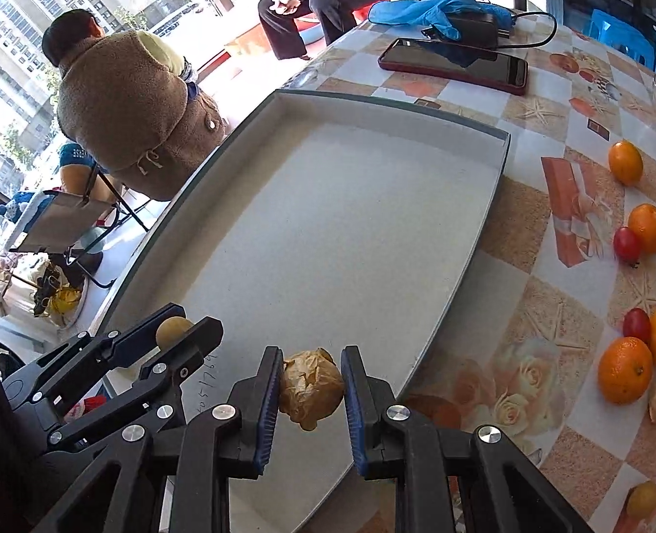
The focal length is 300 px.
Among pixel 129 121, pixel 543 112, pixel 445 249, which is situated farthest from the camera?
pixel 129 121

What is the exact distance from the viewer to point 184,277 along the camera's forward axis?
224 millimetres

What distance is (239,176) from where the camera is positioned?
0.835 ft

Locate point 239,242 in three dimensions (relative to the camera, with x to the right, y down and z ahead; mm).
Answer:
(-66, -19, 221)

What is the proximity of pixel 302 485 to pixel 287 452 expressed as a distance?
22 mm

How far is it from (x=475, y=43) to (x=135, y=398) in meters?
0.433

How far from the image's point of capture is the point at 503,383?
0.434 ft

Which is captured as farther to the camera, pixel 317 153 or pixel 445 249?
pixel 317 153

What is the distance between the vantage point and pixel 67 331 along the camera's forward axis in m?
1.131

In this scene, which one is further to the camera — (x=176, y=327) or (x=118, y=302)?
(x=118, y=302)

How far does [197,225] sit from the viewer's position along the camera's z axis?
0.799 ft

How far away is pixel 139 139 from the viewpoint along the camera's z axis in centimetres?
65.3

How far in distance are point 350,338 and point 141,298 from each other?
18.2 cm

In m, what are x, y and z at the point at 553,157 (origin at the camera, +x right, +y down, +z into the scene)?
(0.176, -0.086, 0.175)

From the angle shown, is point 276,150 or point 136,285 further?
point 276,150

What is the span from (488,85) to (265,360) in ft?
0.990

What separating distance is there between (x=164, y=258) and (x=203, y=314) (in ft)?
0.231

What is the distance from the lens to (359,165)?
219 millimetres

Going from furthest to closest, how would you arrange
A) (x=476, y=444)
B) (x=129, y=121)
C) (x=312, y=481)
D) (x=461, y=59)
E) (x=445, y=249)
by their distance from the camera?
(x=129, y=121) → (x=461, y=59) → (x=445, y=249) → (x=312, y=481) → (x=476, y=444)

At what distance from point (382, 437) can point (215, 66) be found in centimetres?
210.9

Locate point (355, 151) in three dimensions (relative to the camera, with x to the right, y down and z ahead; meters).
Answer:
(0.022, -0.091, 0.226)

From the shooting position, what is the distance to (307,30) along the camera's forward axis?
4.360 feet

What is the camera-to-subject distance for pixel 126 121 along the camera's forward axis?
0.591 metres
